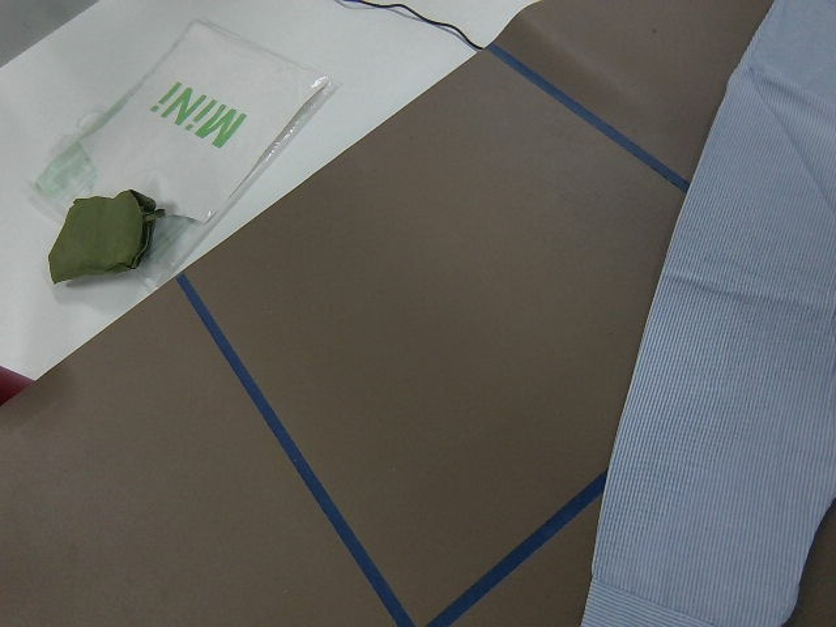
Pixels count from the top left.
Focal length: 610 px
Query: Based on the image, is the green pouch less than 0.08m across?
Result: no
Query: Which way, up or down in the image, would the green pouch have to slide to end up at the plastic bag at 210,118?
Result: up
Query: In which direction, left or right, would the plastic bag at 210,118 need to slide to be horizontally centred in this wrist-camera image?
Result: right
